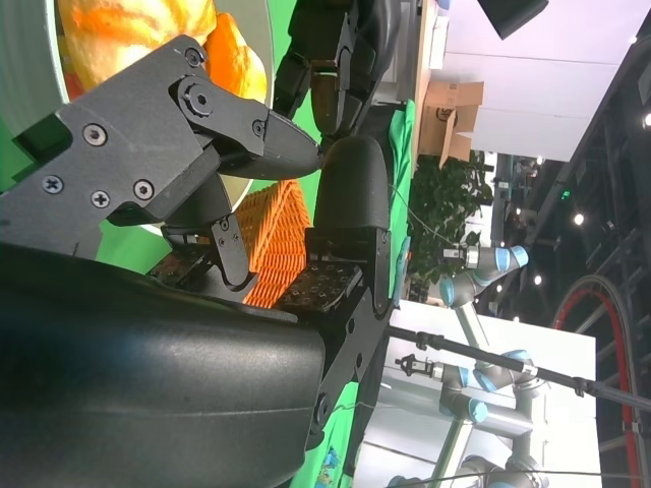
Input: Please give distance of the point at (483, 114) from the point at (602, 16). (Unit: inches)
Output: About 28.6 inches apart.
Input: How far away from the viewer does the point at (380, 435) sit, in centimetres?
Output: The depth is 179.7 centimetres.
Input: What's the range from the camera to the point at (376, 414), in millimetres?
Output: Maybe 1842 millimetres.
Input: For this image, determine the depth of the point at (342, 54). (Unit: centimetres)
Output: I'd say 29.6 centimetres.
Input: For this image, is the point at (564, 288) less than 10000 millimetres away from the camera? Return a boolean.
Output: True
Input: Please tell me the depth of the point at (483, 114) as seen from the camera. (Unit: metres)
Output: 2.427 metres from the camera.
